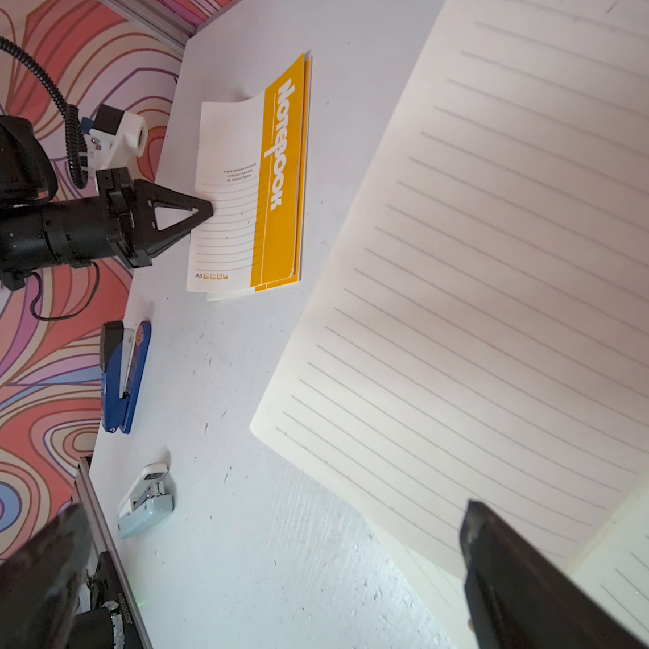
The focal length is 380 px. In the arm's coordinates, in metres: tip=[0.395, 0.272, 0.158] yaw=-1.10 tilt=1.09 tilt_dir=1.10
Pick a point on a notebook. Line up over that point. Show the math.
Notebook: at (589, 238)
Where the gripper would land: (451, 498)
Error right in the picture ~ 0.062 m
Error up in the picture ~ 0.081 m
Picture right, in the arm's axes = (cos(yaw), sin(yaw)) = (cos(-1.10), sin(-1.10)) = (0.454, -0.891)
Picture up, in the arm's axes = (-sin(yaw), cos(yaw)) = (0.891, 0.454)
Move = error right * picture right + error up * picture up = 0.062 * (0.454, -0.891) + 0.081 * (0.891, 0.454) = (0.100, -0.018) m
New position = tip + move = (0.395, 0.272) + (0.100, -0.018) = (0.495, 0.254) m
Length of the move = sqrt(0.100**2 + (-0.018)**2) = 0.102 m
Lined up before the move (within 0.02 m)? 0.102 >= 0.02, so no
